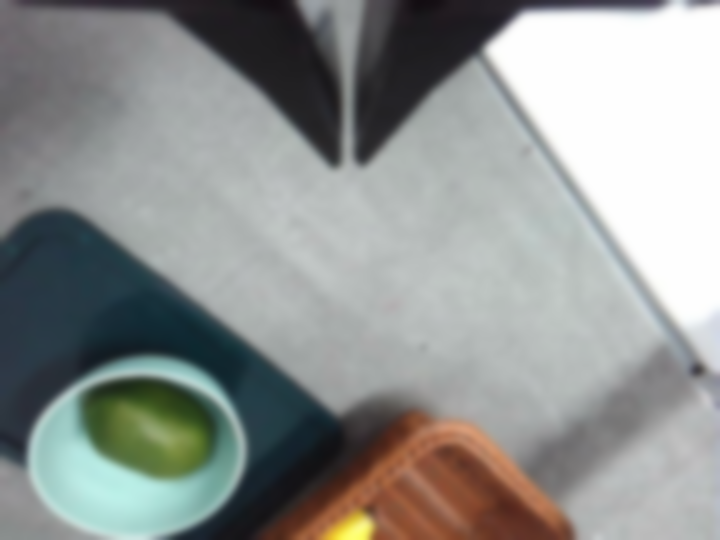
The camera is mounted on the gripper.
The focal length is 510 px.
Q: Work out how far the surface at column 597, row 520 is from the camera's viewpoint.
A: Around 48.8 cm.
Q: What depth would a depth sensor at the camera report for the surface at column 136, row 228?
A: Around 31.1 cm.
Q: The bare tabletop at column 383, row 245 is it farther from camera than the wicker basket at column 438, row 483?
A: No.
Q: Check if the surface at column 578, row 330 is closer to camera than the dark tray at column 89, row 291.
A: No.
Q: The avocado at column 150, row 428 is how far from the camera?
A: Around 30.3 cm.
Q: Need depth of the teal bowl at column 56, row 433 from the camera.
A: Around 30.4 cm.
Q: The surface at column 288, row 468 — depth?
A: Around 39.2 cm.
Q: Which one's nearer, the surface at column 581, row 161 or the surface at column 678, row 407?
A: The surface at column 581, row 161.
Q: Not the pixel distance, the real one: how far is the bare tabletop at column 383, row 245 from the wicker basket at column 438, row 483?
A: Around 21.5 cm.
